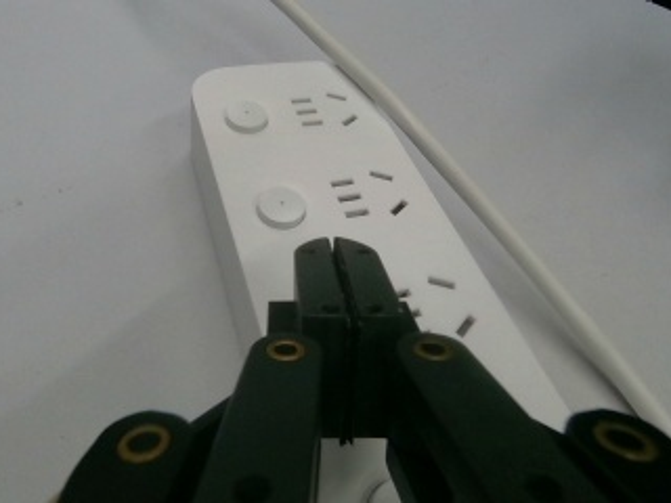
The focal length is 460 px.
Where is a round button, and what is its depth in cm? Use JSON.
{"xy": [279, 202], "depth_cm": 13.5}
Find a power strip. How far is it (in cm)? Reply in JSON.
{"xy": [309, 175], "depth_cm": 14.6}
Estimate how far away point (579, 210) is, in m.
0.194
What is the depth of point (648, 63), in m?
0.274
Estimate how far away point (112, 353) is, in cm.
13.5
